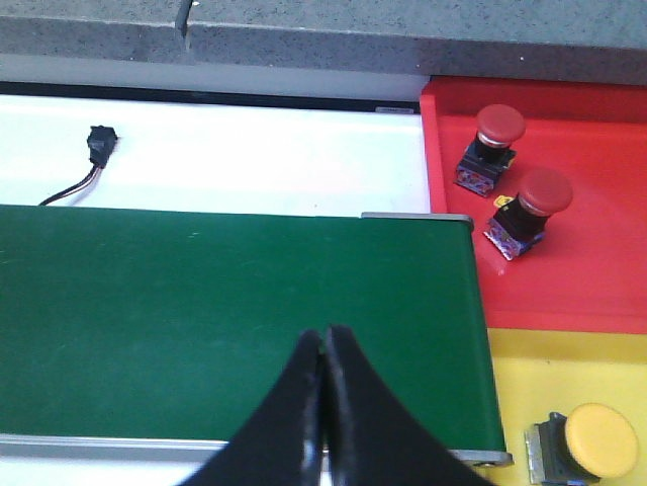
Using the gripper's own axes, the move from the fingertips to the red button seen at (501, 124) is 0.13 meters to the right, 0.01 meters up and 0.29 meters forward.
To face the yellow tray seen at (547, 370) head-on, the hand should translate 0.16 meters to the right and 0.15 meters down.
With respect to the gripper tips, the lateral displacement of the red tray seen at (580, 280) is 0.20 meters to the right.
The distance from the fingertips to the smooth yellow plastic button seen at (601, 437) is 0.22 meters.
